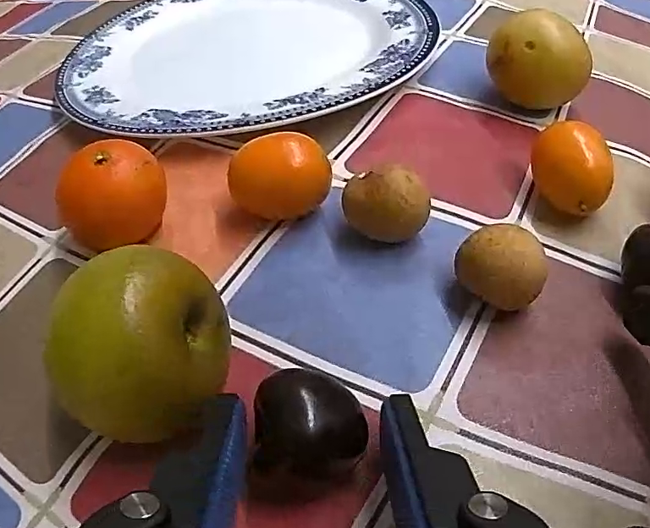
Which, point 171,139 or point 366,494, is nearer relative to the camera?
point 366,494

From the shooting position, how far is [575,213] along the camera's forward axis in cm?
17.1

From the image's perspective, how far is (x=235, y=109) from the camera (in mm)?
220

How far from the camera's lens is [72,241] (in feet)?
0.602

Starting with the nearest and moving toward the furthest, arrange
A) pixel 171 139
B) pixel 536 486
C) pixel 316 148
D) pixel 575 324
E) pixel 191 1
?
pixel 536 486
pixel 575 324
pixel 316 148
pixel 171 139
pixel 191 1

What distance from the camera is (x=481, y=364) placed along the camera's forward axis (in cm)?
14.1

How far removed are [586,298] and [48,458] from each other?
6.77 inches

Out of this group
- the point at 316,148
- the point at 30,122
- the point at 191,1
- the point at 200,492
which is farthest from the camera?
the point at 191,1

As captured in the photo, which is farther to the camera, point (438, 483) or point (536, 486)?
point (536, 486)

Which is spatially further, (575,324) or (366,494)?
(575,324)

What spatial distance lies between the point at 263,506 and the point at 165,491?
0.043m

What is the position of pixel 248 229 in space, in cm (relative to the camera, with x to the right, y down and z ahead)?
(-2.7, -1.2, 18.1)

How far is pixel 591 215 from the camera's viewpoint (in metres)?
0.179

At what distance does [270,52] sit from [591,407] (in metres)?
0.235

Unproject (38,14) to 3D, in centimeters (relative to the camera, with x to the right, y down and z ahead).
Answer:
(-26.3, -23.3, 38.9)

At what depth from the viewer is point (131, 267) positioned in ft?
0.370

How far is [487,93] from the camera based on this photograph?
0.237m

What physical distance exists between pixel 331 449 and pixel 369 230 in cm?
7.7

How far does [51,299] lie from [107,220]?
0.037 metres

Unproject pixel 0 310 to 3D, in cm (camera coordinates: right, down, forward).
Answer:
(-11.8, 1.6, 16.3)

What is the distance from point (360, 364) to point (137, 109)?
161 mm

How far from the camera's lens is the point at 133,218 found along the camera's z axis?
0.165 m

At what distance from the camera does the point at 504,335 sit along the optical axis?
0.147 meters
